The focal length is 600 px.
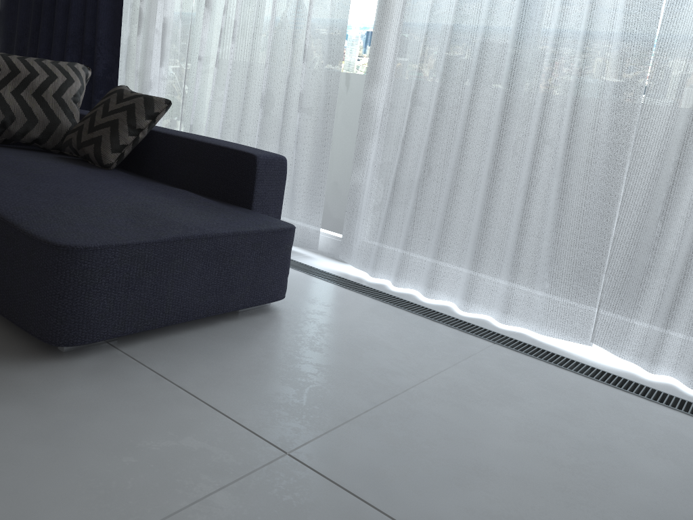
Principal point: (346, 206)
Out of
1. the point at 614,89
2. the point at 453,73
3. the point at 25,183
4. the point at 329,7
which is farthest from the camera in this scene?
the point at 329,7

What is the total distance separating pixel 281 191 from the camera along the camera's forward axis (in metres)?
2.30

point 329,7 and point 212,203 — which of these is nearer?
point 212,203

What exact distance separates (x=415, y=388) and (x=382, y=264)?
101 centimetres

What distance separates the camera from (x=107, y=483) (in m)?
1.04

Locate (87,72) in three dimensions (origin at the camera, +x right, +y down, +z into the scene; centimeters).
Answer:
(-127, -66, 293)

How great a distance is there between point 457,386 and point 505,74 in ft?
3.81

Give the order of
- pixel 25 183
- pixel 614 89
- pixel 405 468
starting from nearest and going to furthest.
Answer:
pixel 405 468 < pixel 25 183 < pixel 614 89

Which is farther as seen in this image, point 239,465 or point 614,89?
point 614,89

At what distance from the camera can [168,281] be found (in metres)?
1.63

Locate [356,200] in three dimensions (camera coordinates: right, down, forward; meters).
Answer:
(0.04, -0.03, 2.66)

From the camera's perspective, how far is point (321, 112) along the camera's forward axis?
9.28 feet

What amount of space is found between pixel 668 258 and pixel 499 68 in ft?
2.94

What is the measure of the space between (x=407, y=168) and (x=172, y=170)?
97 cm

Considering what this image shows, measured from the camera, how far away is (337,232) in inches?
115

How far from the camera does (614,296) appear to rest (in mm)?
2019

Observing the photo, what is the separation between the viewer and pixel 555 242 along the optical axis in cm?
210

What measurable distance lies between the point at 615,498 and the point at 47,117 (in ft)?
8.47

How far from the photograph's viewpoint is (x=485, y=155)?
7.59ft

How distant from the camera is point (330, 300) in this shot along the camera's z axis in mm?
2234

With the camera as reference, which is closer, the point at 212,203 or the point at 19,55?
the point at 212,203

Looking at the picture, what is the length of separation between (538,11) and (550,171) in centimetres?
57

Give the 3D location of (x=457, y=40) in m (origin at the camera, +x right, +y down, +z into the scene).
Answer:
(0.43, -0.64, 2.30)
